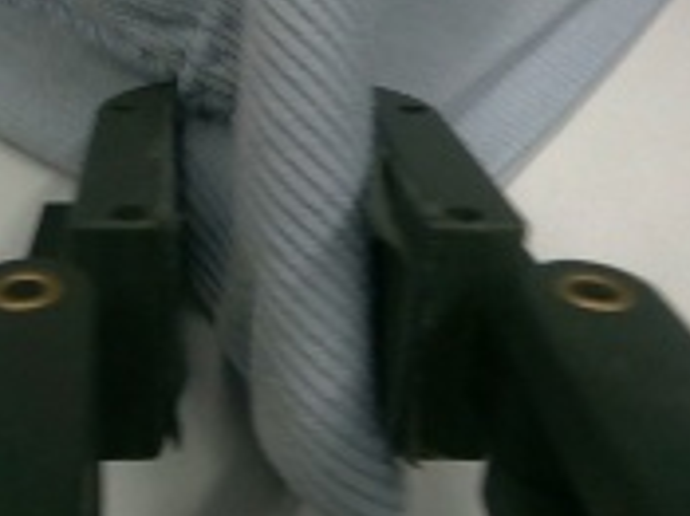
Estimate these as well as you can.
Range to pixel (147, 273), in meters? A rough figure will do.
roughly 0.08 m
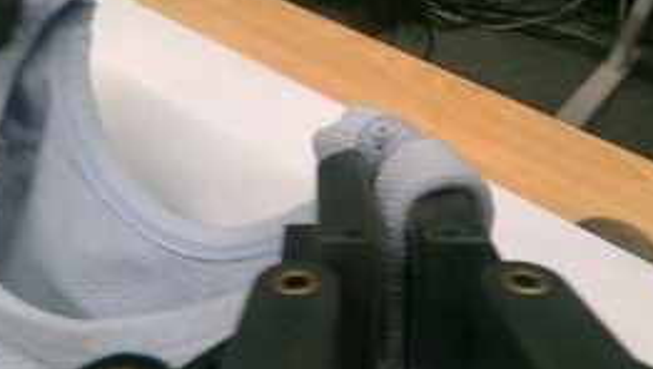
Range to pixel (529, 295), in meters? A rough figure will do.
roughly 0.07 m
